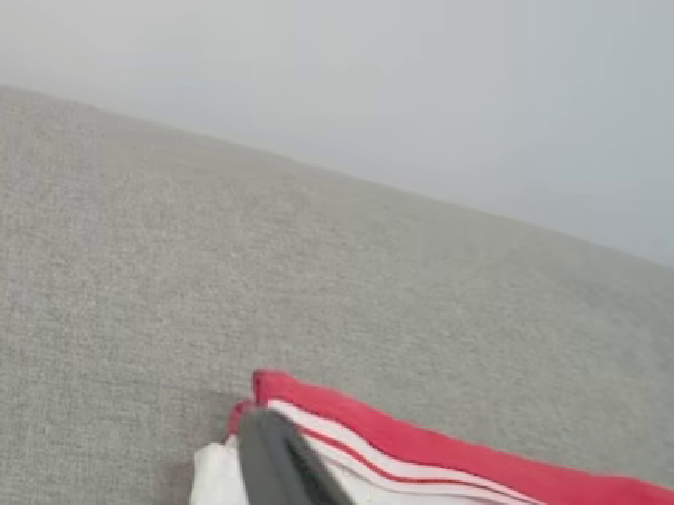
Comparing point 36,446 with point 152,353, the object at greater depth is point 152,353.
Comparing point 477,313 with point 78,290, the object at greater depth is point 477,313.
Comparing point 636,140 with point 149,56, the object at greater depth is point 636,140.
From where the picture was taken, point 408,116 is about 69.5 centimeters away.
